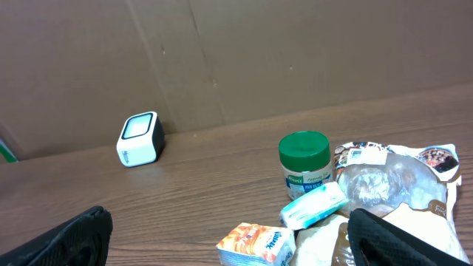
The packet at 256,244, relative to the gripper: left side or right side?
Answer: right
What's the approach distance from the fingertips to the packet at 256,244? Round it.
Answer: 4 inches
Give the up/down error between the gripper's forward axis and the packet at 256,244, measured in the wrist camera view. Round it.
Answer: 5 inches down
